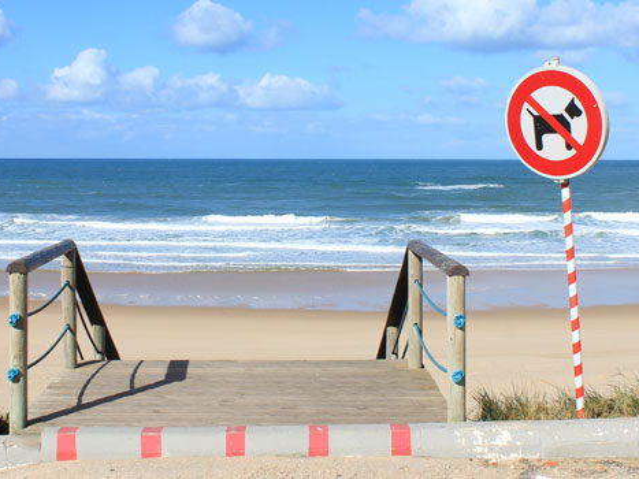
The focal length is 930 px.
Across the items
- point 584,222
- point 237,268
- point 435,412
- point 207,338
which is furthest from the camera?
point 584,222

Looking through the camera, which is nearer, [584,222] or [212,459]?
[212,459]

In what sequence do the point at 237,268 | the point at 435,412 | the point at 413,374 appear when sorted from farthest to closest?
the point at 237,268 > the point at 413,374 > the point at 435,412

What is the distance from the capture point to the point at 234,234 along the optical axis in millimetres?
29243

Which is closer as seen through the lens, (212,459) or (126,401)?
(212,459)

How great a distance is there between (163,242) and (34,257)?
20.7 metres

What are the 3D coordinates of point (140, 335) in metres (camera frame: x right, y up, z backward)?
(-2.22, -1.20, -11.45)

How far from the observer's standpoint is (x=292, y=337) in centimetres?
1153

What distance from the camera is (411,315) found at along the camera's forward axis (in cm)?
627

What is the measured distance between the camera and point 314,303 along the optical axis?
14.6 m

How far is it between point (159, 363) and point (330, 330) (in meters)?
5.54

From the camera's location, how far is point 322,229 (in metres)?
31.9

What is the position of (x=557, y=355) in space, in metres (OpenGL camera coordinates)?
(2.59, -1.26, -10.26)

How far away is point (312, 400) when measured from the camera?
5.66m

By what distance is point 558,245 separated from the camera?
24871 millimetres

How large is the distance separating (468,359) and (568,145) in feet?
17.8

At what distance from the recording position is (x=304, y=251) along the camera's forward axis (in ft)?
77.8

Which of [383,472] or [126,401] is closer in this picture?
[383,472]

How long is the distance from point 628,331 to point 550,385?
4.09 metres

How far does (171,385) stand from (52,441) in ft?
4.84

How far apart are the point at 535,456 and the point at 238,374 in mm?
2381

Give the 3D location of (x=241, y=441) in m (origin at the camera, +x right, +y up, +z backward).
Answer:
(-0.39, -1.00, -4.60)

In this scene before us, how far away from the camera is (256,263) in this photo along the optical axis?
67.4ft
